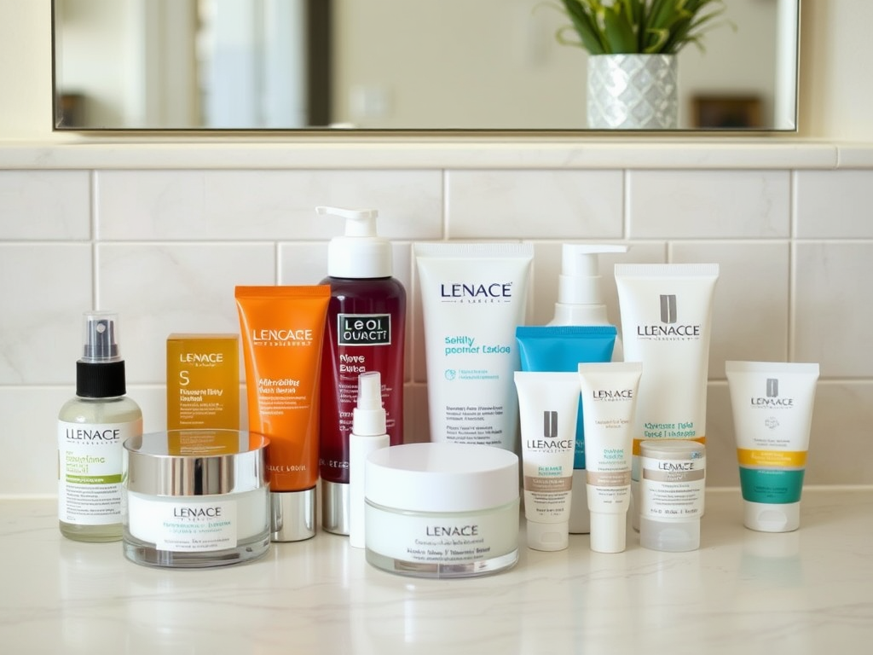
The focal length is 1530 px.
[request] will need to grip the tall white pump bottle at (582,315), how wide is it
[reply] 1.4 in
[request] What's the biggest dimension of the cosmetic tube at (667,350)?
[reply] 5.4 in
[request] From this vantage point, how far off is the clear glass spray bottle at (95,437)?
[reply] 30.3 in
